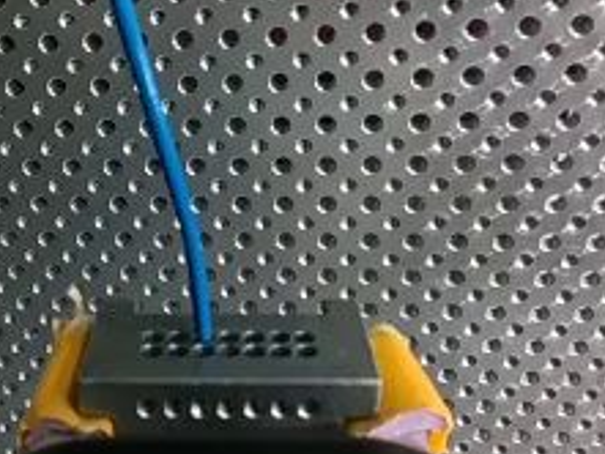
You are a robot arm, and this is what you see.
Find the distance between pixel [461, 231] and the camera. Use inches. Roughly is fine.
15 inches
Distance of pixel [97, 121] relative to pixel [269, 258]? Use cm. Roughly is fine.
11 centimetres
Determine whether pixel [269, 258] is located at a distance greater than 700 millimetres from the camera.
no
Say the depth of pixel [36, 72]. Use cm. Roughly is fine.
36 centimetres
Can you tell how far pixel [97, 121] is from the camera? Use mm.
370 millimetres
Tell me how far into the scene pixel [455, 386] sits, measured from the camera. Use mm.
440 millimetres
